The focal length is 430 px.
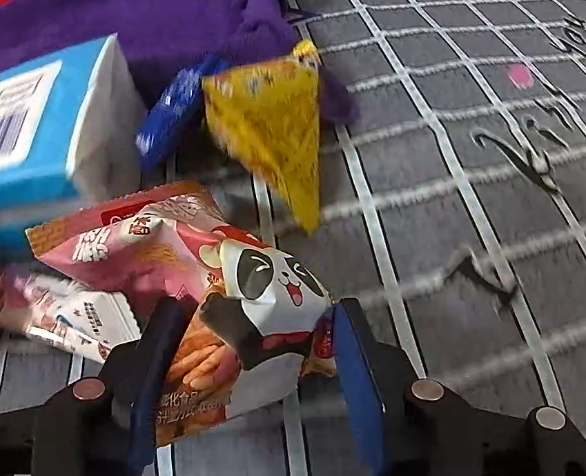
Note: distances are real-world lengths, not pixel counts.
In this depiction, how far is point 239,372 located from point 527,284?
111mm

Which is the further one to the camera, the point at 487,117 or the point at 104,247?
the point at 487,117

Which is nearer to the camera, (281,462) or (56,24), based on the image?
(281,462)

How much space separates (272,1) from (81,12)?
8.55 inches

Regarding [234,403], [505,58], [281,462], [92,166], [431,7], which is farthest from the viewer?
[431,7]

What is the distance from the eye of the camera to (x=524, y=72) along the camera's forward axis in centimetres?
20.6

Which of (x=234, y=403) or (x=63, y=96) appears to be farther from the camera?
(x=63, y=96)

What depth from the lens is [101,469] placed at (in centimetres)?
6.3

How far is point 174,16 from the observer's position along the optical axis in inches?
10.96

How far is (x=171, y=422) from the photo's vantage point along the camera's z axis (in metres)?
0.090

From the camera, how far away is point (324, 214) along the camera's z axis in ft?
0.568

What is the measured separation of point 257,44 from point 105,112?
82mm

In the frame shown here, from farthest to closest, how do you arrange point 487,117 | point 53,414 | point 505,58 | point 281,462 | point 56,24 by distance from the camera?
point 56,24, point 505,58, point 487,117, point 281,462, point 53,414

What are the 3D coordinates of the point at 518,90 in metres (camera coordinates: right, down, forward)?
(0.123, -0.076, 0.197)

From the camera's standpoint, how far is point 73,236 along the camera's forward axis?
0.117 m

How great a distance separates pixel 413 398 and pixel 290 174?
0.324ft

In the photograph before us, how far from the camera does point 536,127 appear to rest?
0.182m

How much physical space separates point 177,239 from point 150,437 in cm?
5.4

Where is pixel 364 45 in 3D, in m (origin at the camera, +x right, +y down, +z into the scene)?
(0.044, -0.112, 0.230)

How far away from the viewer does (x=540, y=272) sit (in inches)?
5.65

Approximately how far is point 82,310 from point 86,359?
1.64 inches

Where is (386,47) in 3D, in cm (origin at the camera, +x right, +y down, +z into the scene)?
(5.6, -11.0, 22.7)

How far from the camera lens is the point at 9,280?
14.1 cm
